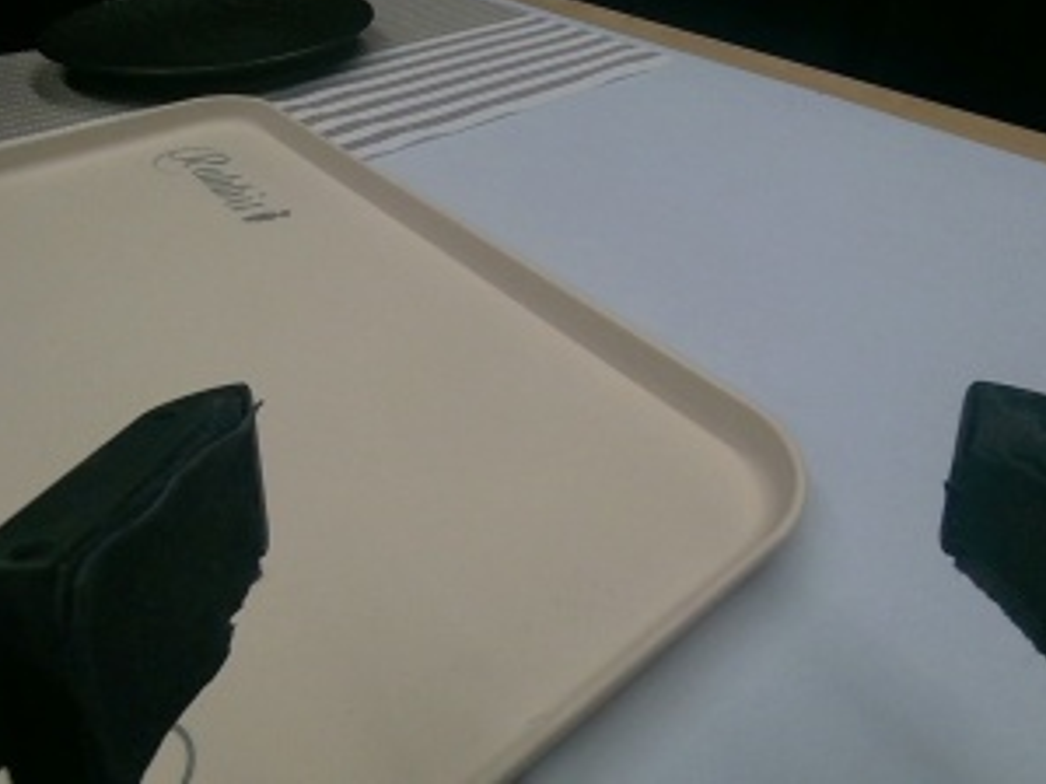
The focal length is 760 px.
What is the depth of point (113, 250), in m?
0.308
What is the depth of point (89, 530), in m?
0.060
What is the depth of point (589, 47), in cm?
52.5
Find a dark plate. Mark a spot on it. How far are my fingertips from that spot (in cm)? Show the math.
Where the fingertips would meet: at (594, 407), depth ≈ 11.2 cm
Dark plate: at (232, 29), depth ≈ 52.8 cm
Ahead = object depth - fingertip depth = 52.8 - 11.2 = 41.6 cm
Right of the fingertips ≈ -21.9 cm
Down from the fingertips ≈ -23.9 cm
Straight-line distance = √(ahead² + right² + down²) = √(41.6² + (-21.9)² + (-23.9)²) = 52.7 cm
